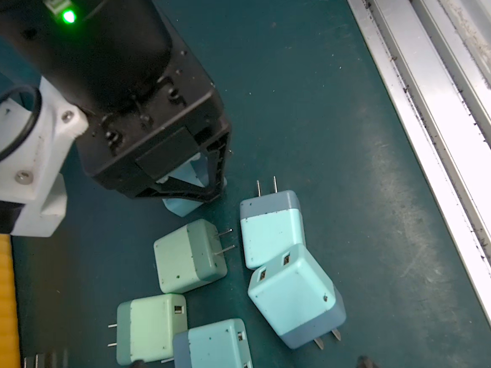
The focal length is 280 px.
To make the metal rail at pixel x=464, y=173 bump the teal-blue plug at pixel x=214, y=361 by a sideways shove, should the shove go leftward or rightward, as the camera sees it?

leftward

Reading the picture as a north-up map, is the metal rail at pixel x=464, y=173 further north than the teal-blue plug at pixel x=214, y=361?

yes

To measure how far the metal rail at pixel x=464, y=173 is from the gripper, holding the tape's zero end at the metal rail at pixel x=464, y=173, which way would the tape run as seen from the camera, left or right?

left

